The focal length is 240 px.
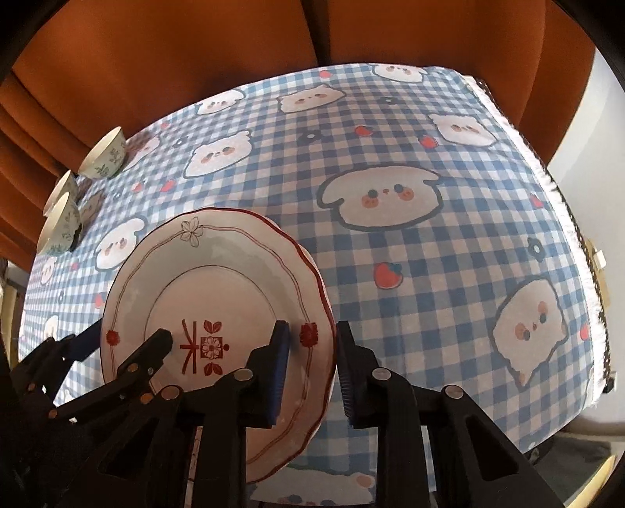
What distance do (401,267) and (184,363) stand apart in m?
0.17

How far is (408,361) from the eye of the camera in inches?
6.01

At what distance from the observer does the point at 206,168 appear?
27.1 cm

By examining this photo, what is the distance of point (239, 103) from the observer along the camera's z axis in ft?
1.10

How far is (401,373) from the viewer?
15.1 cm

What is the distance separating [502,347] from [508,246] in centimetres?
9.5

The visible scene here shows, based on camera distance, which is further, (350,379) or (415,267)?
(415,267)

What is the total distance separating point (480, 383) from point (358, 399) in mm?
143

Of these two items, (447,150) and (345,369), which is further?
(447,150)

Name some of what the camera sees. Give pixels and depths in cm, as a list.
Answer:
- checked tablecloth (391, 164): 22.4 cm

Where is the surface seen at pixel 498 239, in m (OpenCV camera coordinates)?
(0.176, -0.027, 0.174)

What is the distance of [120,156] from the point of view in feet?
1.03

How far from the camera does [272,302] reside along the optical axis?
12.5 cm

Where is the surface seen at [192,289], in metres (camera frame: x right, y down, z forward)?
(-0.075, 0.014, 0.140)

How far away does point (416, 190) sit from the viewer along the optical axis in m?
0.21

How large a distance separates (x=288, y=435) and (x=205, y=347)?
0.07m

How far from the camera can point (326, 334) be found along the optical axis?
99 mm
